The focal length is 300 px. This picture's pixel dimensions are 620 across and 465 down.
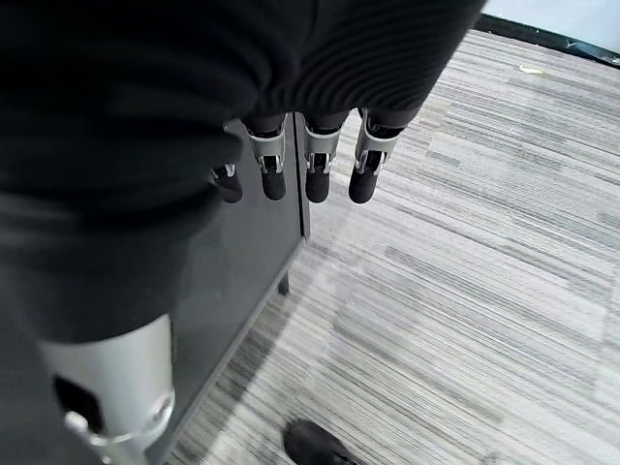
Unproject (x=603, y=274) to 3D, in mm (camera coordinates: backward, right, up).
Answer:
(-622, 630, -54)

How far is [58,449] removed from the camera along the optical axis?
0.553 ft

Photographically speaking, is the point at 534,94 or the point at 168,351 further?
the point at 534,94

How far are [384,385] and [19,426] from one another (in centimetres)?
53.7

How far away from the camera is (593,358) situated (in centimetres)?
55.3

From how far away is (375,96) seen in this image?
0.07 meters

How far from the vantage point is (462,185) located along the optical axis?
745mm

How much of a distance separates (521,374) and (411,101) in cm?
65.8

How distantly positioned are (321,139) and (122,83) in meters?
0.12

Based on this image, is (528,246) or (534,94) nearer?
(528,246)

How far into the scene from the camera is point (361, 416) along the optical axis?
0.54 meters

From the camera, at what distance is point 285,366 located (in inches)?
23.09

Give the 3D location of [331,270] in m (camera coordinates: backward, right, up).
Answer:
(-0.669, 0.079, -0.050)

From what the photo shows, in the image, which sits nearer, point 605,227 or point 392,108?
point 392,108

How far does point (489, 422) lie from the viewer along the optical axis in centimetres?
52.1

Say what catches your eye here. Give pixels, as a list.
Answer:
- striped floor [483, 271]
- dark cabinet [242, 281]

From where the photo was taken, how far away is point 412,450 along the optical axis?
512 millimetres

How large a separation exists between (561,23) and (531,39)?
81mm
